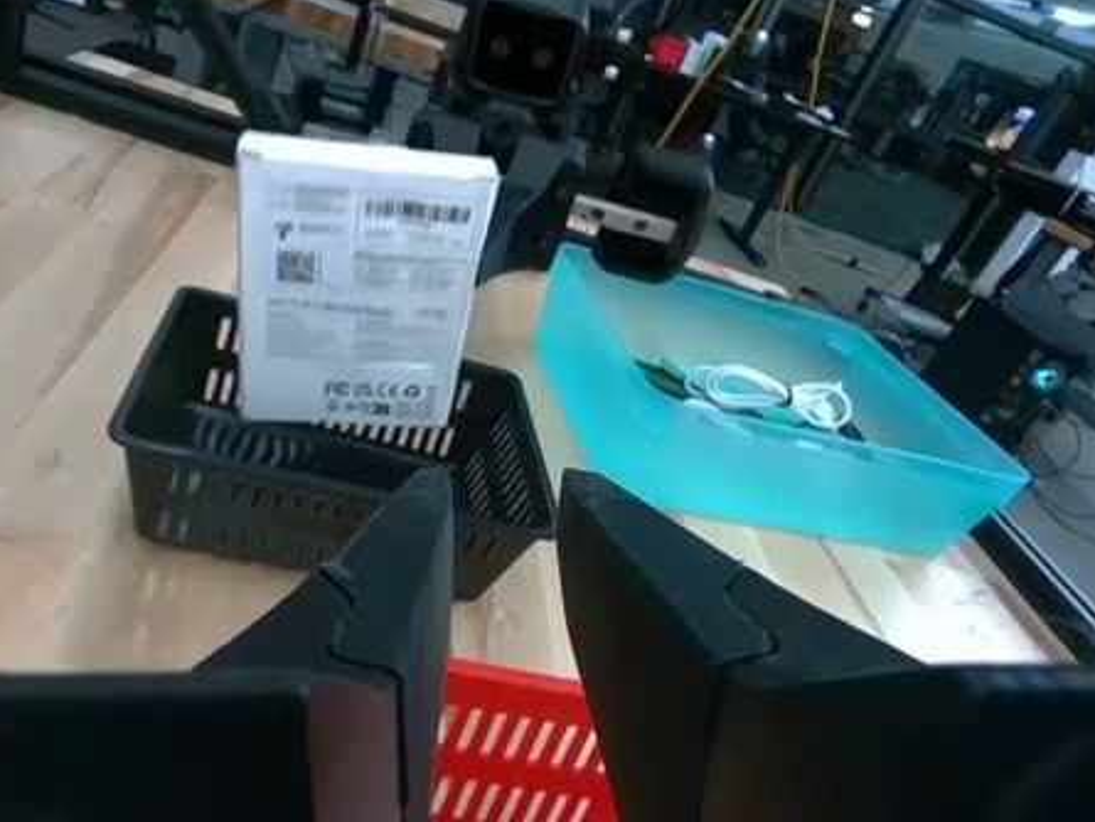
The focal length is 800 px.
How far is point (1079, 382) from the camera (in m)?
3.12
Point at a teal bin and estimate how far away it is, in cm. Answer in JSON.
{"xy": [899, 488], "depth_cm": 43.1}
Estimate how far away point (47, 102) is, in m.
0.61
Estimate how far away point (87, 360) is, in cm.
36.2
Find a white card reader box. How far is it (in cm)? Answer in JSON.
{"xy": [362, 215], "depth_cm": 26.8}
